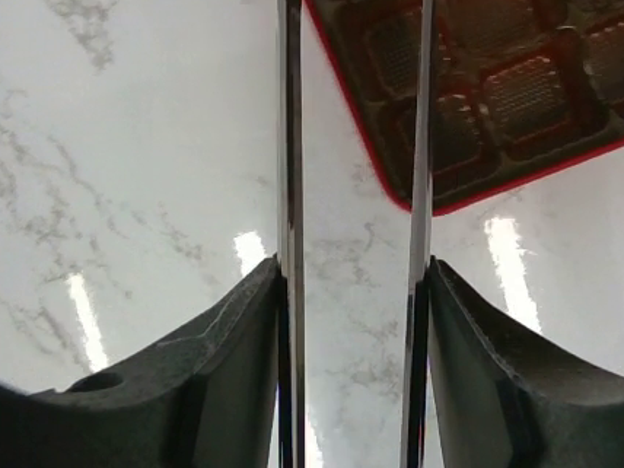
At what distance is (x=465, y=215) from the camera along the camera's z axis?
273 mm

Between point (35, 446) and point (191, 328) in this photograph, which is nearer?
point (35, 446)

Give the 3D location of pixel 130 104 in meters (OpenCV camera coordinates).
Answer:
(-0.095, -0.068, 0.303)

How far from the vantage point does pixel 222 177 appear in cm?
29.8

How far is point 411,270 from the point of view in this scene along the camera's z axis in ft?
0.797

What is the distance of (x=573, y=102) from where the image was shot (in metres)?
0.234

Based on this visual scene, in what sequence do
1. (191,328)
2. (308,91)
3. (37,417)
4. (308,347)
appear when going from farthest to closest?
(308,347) → (308,91) → (191,328) → (37,417)

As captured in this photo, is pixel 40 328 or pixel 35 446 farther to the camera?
pixel 40 328

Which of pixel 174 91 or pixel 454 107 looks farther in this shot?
pixel 174 91

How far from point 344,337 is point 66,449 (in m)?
0.257

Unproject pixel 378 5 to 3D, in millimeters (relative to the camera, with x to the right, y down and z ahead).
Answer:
(27, -94, 227)

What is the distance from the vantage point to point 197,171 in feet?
0.987

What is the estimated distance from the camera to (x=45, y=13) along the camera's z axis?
0.997 feet

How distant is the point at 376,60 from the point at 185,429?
22.3 centimetres

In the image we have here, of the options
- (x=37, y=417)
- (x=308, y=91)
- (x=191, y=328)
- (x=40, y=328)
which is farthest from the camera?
(x=40, y=328)

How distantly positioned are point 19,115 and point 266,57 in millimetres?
144

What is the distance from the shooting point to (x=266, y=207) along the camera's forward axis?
0.296m

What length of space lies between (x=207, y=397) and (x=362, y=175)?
0.705 feet

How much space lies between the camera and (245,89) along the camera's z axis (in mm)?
286

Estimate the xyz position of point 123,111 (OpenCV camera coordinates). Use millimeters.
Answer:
(-99, -65, 304)

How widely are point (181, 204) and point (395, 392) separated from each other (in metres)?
0.149

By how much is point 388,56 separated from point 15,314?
0.844 ft

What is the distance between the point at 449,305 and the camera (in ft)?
0.361
